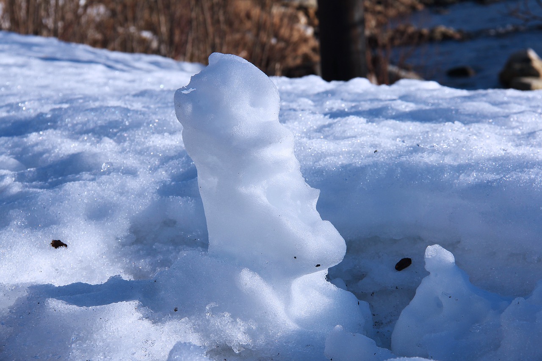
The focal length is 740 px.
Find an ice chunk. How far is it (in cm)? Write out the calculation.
Pixel: (254, 218)
Edge pixels: (215, 53), (282, 333)
Apparent span = √((282 - 215)² + (333 - 53)²) = 288 px
Actual span ≈ 28.0 cm
Distance = focal length × actual span / apparent span = 740 × 28.0 / 288 = 71.9 cm
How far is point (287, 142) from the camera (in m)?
0.719
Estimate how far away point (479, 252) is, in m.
0.803
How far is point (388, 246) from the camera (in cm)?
84.0
